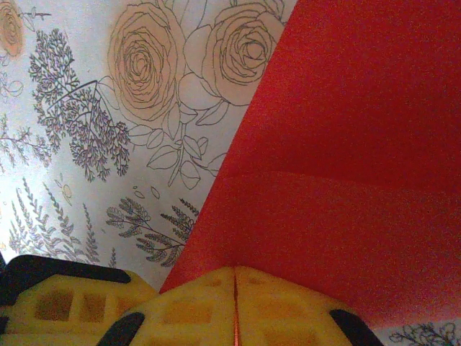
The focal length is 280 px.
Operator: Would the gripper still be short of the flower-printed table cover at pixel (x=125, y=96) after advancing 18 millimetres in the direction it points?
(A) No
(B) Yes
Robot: (B) Yes
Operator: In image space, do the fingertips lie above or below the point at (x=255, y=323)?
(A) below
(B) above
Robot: (B) above
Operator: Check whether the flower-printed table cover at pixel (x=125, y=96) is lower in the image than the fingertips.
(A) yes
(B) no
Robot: (B) no
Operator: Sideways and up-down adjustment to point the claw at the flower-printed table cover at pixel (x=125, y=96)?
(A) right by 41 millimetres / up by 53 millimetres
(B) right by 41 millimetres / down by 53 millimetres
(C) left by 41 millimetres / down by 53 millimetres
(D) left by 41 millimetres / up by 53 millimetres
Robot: (D) left by 41 millimetres / up by 53 millimetres
